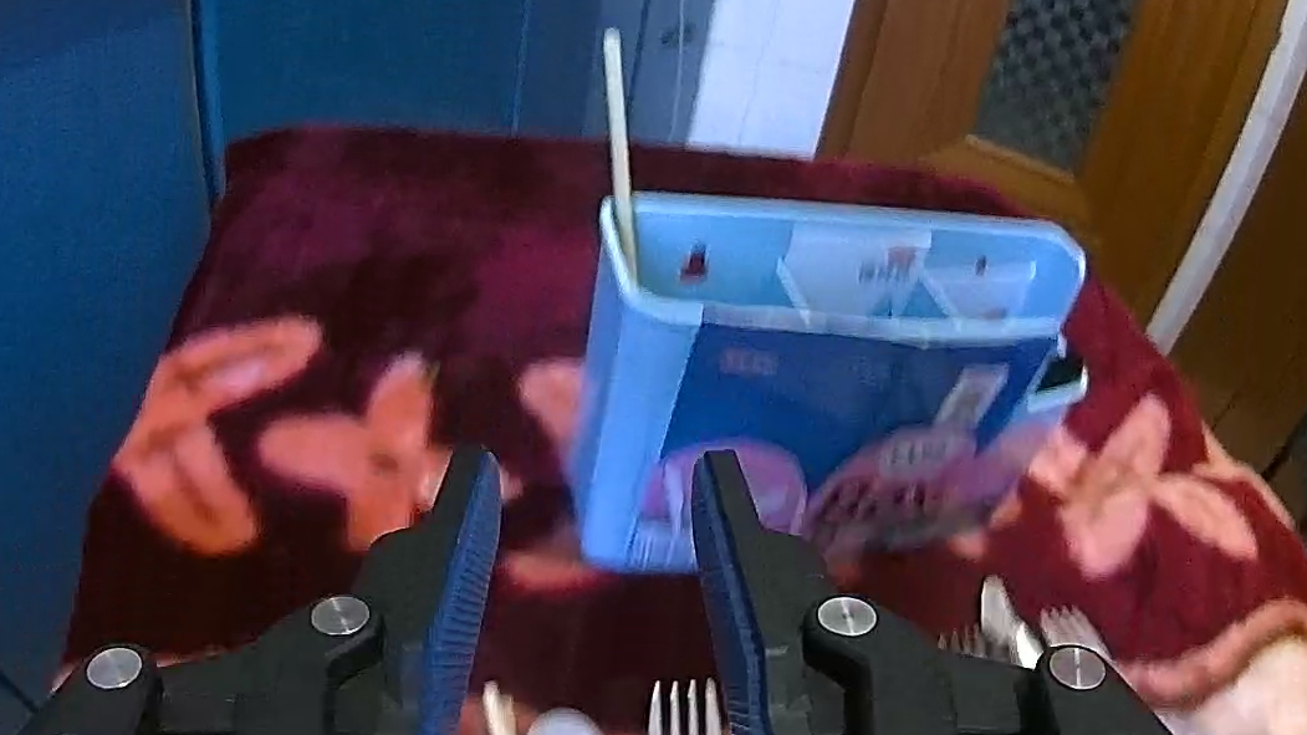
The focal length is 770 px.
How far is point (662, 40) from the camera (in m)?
1.359
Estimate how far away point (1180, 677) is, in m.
0.218
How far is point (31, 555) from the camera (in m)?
0.474
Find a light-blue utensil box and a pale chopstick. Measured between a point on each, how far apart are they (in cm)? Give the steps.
Light-blue utensil box: pixel (864, 353), depth ≈ 20.1 cm
Pale chopstick: pixel (498, 713), depth ≈ 19.8 cm
Gap across the image ≈ 14.8 cm
Depth gap = 20.1 - 19.8 = 0.3 cm
Total distance = sqrt(gap across the image^2 + depth gap^2) = sqrt(14.8^2 + 0.3^2) = 14.8 cm
